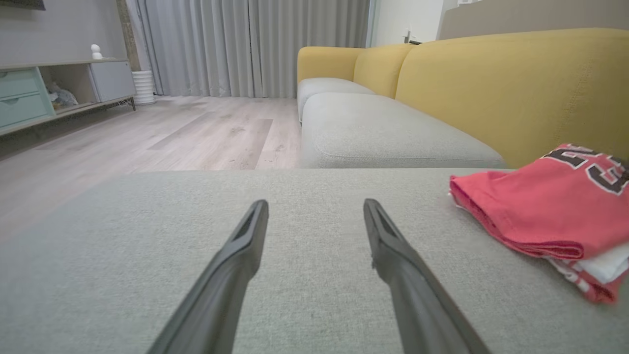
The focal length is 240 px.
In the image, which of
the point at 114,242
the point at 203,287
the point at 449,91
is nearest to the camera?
the point at 203,287

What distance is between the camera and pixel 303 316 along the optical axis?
17.6 cm

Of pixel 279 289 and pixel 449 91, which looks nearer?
pixel 279 289

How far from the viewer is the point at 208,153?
4.877 feet

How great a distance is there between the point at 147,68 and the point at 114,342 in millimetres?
4004

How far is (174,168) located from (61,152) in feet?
2.74

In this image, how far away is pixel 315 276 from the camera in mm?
207

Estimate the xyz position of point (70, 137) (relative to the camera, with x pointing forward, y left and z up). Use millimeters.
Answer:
(1644, 1757, 356)

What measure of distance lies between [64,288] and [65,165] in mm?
1595

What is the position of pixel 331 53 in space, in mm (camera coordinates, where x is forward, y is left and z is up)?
(2542, -185, 1433)

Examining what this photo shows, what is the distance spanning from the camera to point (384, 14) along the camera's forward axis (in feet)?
8.51

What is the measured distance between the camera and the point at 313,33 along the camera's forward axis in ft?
10.44

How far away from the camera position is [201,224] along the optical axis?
0.876ft

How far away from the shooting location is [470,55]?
898 mm

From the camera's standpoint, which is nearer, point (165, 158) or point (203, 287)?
point (203, 287)

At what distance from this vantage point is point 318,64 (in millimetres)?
2598

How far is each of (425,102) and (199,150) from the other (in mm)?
1349
